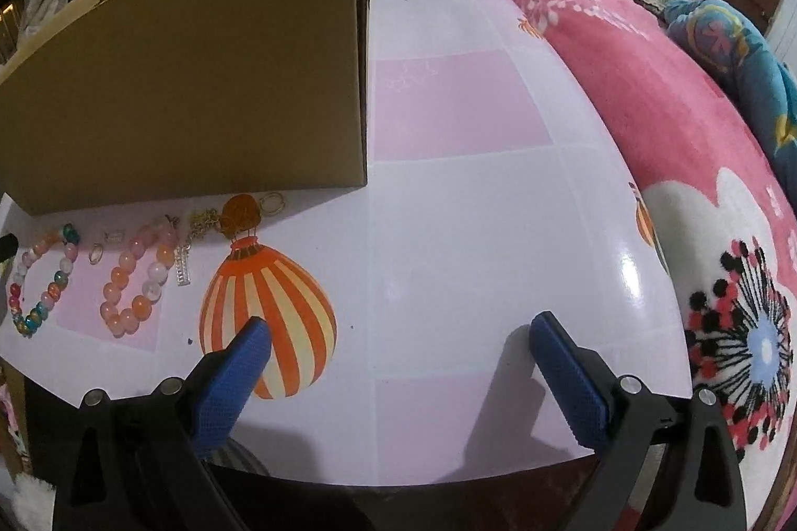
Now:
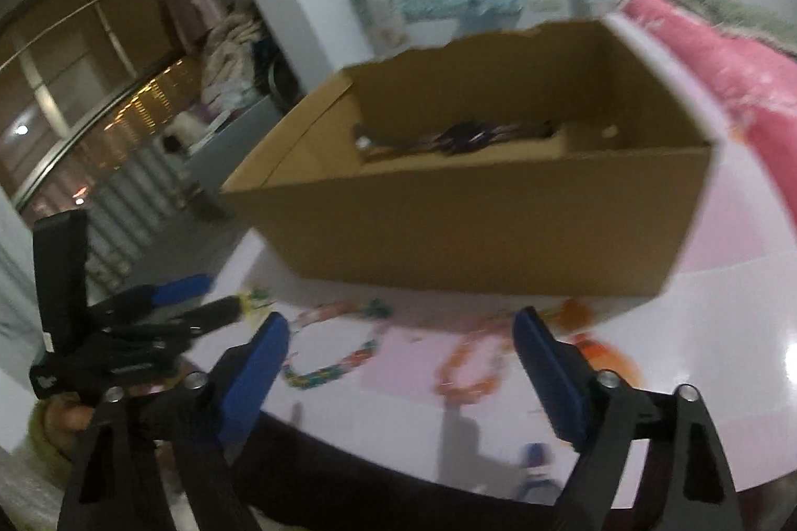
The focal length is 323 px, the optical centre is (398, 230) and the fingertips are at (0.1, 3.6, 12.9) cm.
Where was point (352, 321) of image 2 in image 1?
[55, 252]
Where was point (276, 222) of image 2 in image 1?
out of view
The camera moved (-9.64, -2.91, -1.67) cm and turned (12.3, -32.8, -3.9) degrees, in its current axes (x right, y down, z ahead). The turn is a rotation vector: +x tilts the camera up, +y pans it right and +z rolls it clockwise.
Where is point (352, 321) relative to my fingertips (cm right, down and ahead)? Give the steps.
Match in image 1: (55, 252)
Lens distortion: too large to triangulate
Depth by eye ≈ 23.4 cm
Right of the camera ≈ -3.5 cm
Down from the camera ≈ 6.8 cm
Offset = (right, down, depth) − fingertips = (-3.5, 6.8, 23.4) − (0.1, 3.6, 12.9) = (-3.6, 3.2, 10.5) cm
Would closing now pinch that exact spot? no
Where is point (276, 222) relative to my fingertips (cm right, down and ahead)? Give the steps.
Match in image 1: out of view, so can't triangulate
Depth by eye ≈ 21.4 cm
Right of the camera ≈ -8.6 cm
Down from the camera ≈ -0.6 cm
Offset = (right, down, depth) − fingertips = (-8.6, -0.6, 21.4) − (0.1, 3.6, 12.9) = (-8.7, -4.2, 8.5) cm
Would closing now pinch that exact spot? no
